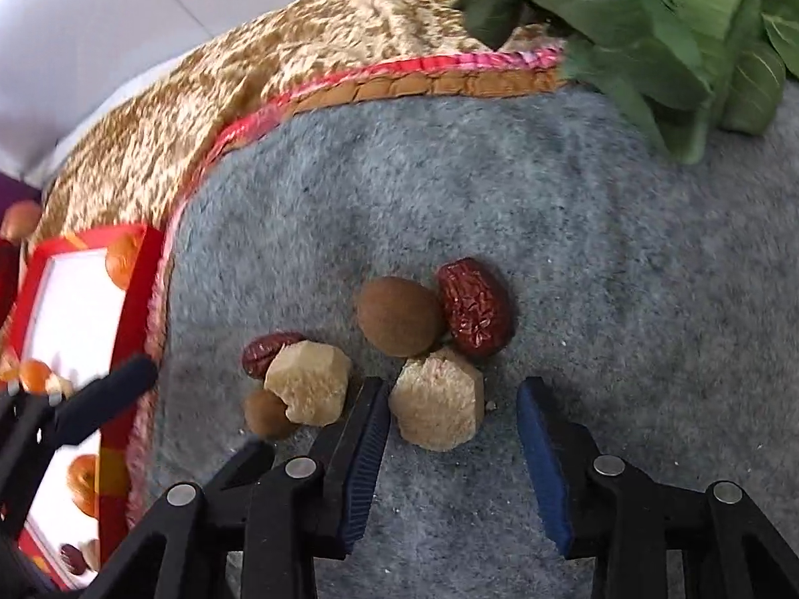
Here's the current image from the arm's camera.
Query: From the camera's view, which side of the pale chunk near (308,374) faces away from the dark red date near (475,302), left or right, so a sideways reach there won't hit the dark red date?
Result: left
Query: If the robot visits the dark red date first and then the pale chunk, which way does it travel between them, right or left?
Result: left
